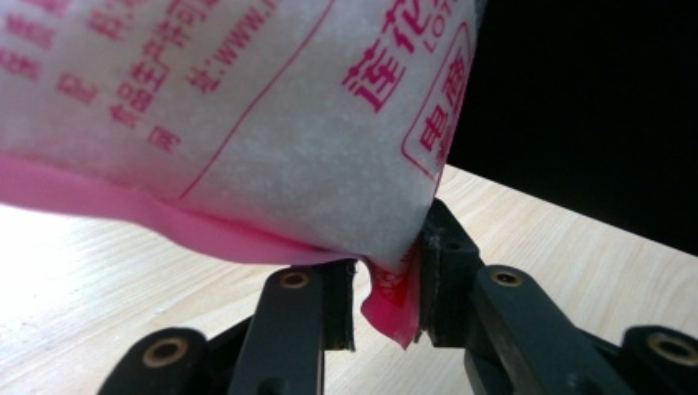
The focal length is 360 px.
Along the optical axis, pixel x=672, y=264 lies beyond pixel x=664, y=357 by 16.9 centimetres.
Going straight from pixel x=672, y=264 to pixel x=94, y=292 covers 33.4 centimetres.
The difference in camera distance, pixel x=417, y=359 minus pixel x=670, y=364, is 10.7 centimetres.
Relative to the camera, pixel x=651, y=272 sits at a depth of 21.3 centimetres.
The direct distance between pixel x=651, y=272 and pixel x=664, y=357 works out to 21.3 centimetres.
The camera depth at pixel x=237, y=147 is 5.6 centimetres.
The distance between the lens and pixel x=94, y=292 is 18.1 centimetres.
